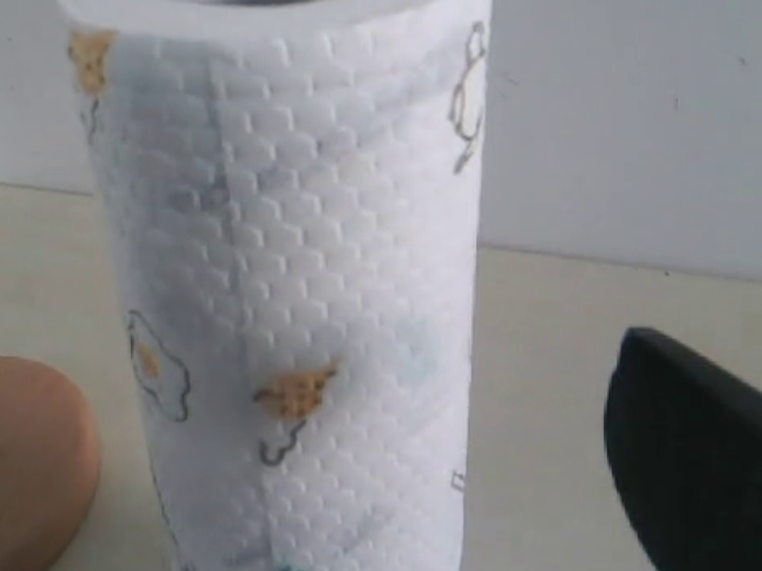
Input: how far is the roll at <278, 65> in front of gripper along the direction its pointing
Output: Estimated 1.9 cm.
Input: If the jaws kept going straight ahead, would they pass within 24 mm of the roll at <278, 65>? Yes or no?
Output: No
